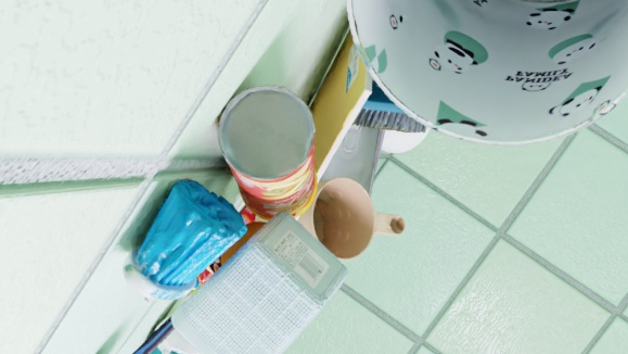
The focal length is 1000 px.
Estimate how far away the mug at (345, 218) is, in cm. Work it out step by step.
Opposite edges: (328, 180), (399, 234)
Actual size parallel to the image plane ≈ 9.4 cm
Size in pixels = √((399 - 328)² + (234 - 180)²) = 89 px
Depth = focal length × actual size / size in pixels = 1000 × 9.4 / 89 = 105.6 cm
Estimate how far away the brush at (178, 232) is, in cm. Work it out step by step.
Opposite edges: (215, 193), (152, 298)
Actual size parallel to the image plane ≈ 10.0 cm
Size in pixels = √((215 - 152)² + (298 - 193)²) = 122 px
Depth = focal length × actual size / size in pixels = 1000 × 10.0 / 122 = 82.0 cm
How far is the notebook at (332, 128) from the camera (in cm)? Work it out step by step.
Opposite edges: (349, 32), (305, 223)
Actual size parallel to the image plane ≈ 18.5 cm
Size in pixels = √((349 - 305)² + (223 - 32)²) = 196 px
Depth = focal length × actual size / size in pixels = 1000 × 18.5 / 196 = 94.4 cm
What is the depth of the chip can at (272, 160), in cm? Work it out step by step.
Opposite edges: (266, 86), (266, 220)
Actual size parallel to the image plane ≈ 10.8 cm
Size in pixels = 220 - 86 = 134 px
Depth = focal length × actual size / size in pixels = 1000 × 10.8 / 134 = 80.6 cm
